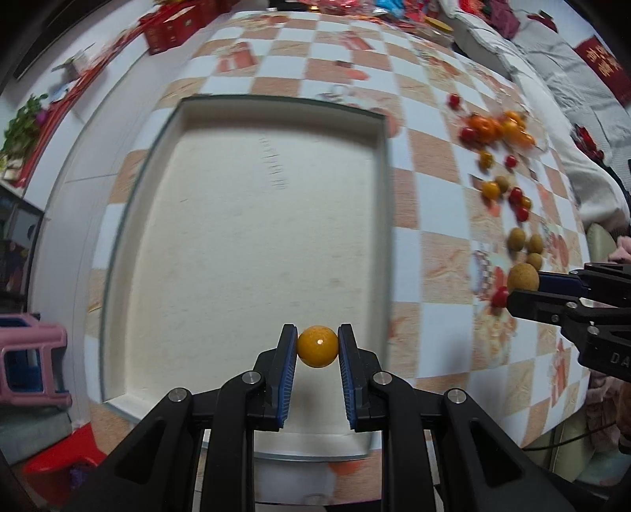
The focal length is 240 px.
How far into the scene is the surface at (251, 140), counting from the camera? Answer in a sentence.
The surface at (251, 140) has a depth from the camera of 8 inches.
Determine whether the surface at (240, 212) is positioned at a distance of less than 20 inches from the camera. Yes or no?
yes
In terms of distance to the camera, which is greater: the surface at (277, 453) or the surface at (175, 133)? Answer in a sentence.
Of the surface at (277, 453) and the surface at (175, 133), the one with the larger depth is the surface at (175, 133).
